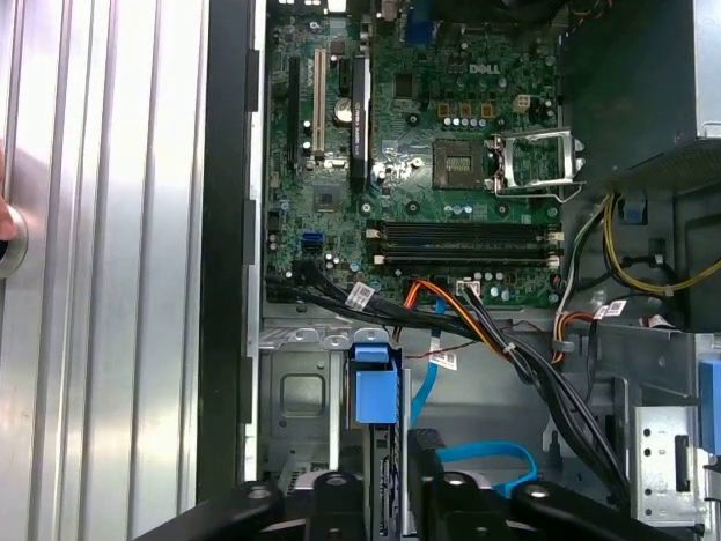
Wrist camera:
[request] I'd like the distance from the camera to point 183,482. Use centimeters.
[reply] 38.4cm.
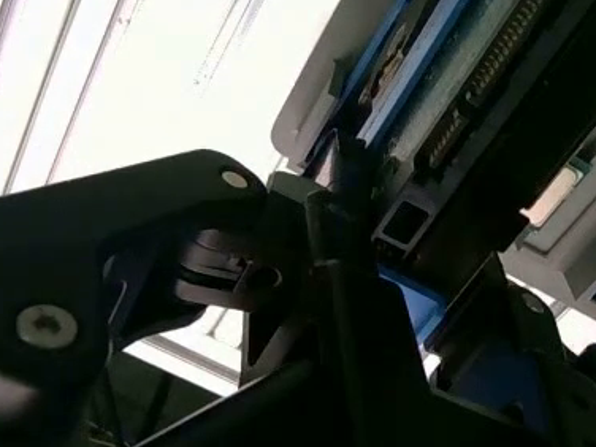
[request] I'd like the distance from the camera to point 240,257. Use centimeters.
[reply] 10.9cm.
